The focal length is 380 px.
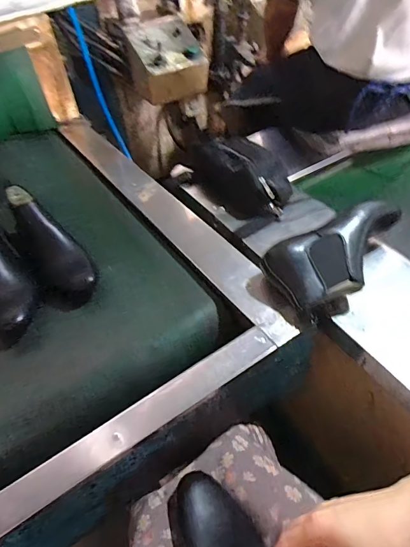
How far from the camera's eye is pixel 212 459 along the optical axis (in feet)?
1.83

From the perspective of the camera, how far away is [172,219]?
2.541 feet

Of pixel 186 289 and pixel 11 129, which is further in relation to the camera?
pixel 11 129

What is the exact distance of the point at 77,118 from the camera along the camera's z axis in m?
1.19

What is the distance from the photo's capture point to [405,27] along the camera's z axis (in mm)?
757

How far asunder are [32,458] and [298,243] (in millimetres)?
528

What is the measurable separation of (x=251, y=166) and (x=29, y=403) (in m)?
0.59

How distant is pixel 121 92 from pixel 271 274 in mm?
1473

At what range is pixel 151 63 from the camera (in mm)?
1344

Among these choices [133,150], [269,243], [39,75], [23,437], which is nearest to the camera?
[23,437]

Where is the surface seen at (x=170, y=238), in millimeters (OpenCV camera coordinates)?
(-68, -69, 742)

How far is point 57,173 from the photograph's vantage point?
1004mm

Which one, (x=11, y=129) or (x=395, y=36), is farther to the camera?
(x=11, y=129)

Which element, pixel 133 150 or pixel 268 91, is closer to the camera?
pixel 268 91

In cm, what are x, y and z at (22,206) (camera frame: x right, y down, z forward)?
(-35.5, -12.9, 74.2)

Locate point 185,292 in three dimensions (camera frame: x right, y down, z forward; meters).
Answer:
(-0.035, 0.033, 0.678)

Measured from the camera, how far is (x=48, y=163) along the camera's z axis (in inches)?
41.22

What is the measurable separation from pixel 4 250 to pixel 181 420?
17.55 inches

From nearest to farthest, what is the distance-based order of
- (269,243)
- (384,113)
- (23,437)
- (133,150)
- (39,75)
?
(23,437) < (269,243) < (384,113) < (39,75) < (133,150)

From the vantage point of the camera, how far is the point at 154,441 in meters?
0.52

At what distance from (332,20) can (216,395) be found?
2.605 ft

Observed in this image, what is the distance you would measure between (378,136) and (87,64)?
0.80 metres

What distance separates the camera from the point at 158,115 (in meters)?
1.82
